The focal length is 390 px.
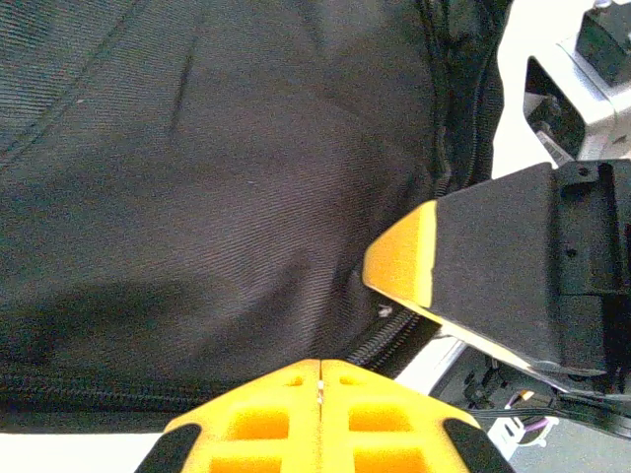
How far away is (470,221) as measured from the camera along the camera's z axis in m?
0.122

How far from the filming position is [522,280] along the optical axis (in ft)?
0.358

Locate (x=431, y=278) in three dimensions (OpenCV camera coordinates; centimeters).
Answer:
(3.6, 1.4, 12.1)

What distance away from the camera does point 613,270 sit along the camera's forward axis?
0.108 m

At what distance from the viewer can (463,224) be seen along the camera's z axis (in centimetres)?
12.3

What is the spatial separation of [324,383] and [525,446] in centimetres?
42.3

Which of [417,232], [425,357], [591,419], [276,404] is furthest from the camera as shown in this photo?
[425,357]

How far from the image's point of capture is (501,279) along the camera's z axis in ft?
0.367

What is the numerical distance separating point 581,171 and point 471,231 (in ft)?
0.121

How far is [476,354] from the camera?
36.4 cm

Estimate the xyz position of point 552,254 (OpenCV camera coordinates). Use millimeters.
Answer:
(67, 6, 110)

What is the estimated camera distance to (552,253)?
0.360 ft

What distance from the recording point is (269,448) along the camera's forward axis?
0.194 ft

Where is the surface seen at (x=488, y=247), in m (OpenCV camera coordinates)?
(0.052, 0.004, 0.117)

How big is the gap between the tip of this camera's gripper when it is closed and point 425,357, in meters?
0.272

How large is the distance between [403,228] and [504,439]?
35.1 centimetres

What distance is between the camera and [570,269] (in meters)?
0.110

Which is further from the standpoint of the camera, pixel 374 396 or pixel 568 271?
pixel 568 271

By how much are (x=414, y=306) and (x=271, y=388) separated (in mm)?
64

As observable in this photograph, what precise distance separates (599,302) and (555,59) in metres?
0.095

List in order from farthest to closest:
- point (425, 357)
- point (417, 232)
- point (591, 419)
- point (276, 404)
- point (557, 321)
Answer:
point (425, 357) → point (591, 419) → point (417, 232) → point (557, 321) → point (276, 404)

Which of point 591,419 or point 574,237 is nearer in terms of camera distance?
point 574,237

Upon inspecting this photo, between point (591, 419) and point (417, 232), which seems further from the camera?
point (591, 419)

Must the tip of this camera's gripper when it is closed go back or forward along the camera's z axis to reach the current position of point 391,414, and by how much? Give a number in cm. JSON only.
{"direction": "back", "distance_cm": 2.1}

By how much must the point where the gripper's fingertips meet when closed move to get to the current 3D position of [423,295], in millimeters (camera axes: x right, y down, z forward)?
(32, -16, 27)

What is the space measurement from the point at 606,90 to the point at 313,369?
0.135 metres

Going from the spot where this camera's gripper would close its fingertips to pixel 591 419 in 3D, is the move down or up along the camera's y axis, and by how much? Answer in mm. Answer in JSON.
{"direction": "down", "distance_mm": 97}
